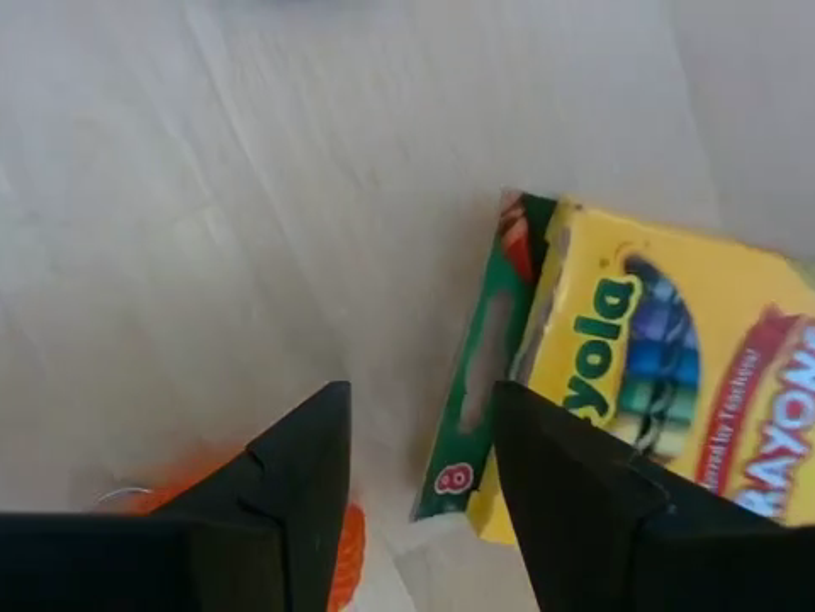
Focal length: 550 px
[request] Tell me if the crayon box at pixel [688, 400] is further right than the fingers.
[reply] Yes.
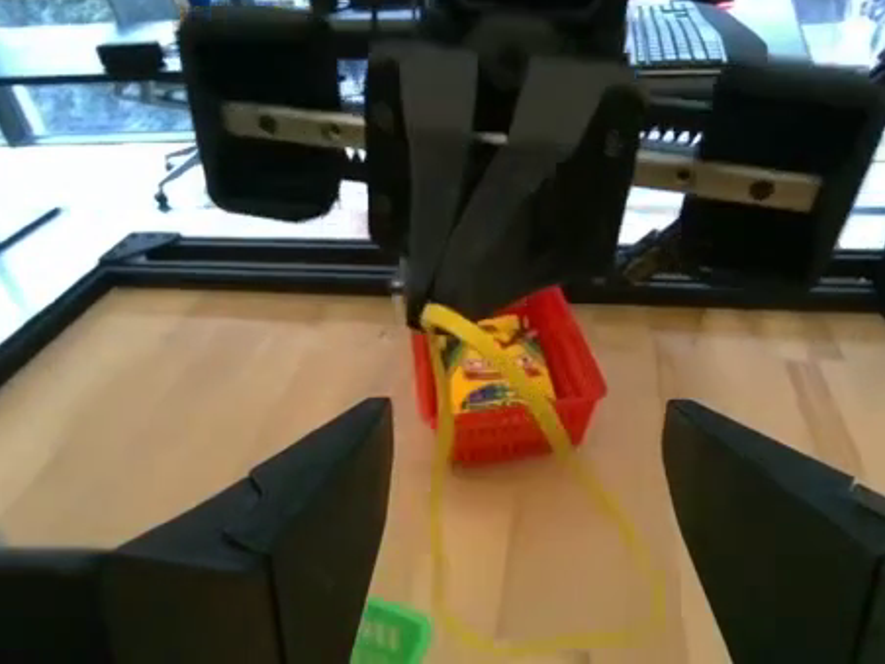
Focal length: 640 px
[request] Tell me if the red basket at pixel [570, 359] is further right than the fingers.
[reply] Yes.
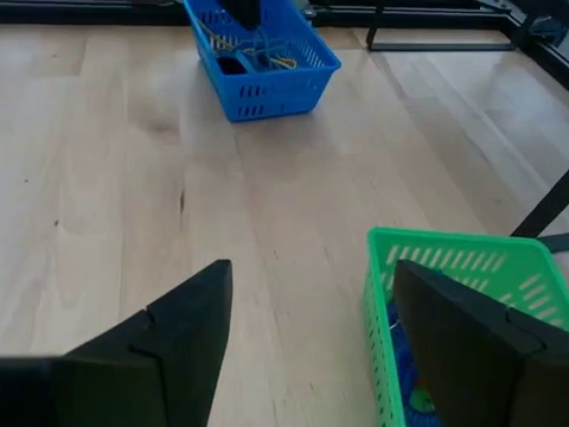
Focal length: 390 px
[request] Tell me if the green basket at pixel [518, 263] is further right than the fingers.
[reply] Yes.
